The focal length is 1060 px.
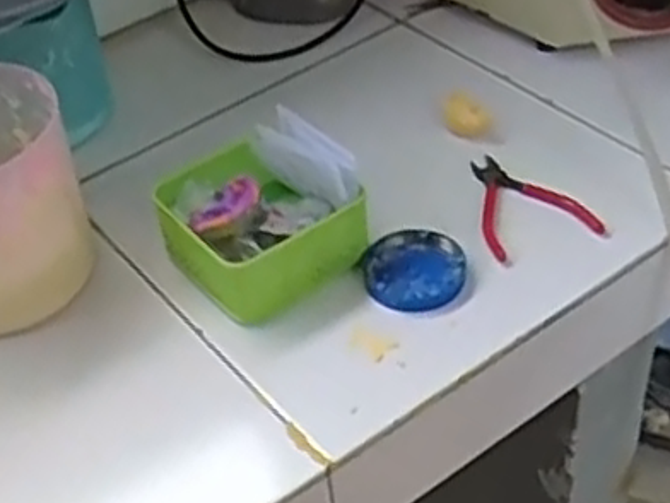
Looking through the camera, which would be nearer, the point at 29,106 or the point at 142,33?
the point at 29,106

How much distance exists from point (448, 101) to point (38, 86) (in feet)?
1.16

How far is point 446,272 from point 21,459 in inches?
13.59

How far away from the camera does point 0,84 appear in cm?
82.4

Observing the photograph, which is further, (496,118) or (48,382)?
(496,118)

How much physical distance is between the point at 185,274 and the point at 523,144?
1.030 feet

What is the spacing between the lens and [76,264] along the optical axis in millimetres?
809

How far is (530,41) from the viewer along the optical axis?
1.04 metres

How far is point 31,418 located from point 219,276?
0.17 m

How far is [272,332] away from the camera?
2.581ft

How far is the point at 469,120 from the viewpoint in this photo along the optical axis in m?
0.94

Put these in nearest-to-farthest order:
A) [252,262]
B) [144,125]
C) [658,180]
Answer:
[252,262], [658,180], [144,125]

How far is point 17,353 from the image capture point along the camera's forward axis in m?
0.80

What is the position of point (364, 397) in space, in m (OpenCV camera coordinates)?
(0.021, 0.103, 0.742)

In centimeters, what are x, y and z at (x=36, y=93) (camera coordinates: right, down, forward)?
(-23.4, -12.4, 82.1)

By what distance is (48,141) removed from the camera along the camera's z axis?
0.77 metres

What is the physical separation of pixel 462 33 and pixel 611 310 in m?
0.34

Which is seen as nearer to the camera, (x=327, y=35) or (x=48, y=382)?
(x=48, y=382)

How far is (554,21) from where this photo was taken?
3.252ft

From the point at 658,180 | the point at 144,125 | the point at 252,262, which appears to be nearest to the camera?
the point at 252,262

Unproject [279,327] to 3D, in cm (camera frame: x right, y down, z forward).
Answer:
(-4.2, 5.7, 79.0)

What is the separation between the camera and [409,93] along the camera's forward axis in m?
1.01

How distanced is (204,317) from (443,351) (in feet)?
0.60
